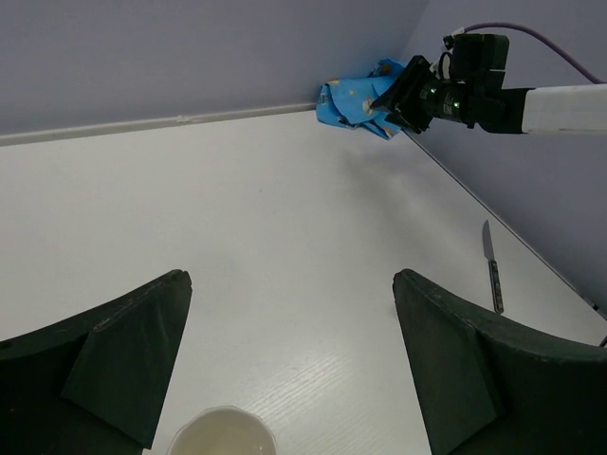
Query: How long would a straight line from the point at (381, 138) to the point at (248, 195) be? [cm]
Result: 39.8 cm.
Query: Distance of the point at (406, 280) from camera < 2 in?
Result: No.
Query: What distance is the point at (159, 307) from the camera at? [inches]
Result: 4.6 in.
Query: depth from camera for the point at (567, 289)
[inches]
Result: 27.3 in.
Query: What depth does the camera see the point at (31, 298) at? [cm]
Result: 39.6 cm.
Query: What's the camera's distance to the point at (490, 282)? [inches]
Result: 25.2 in.
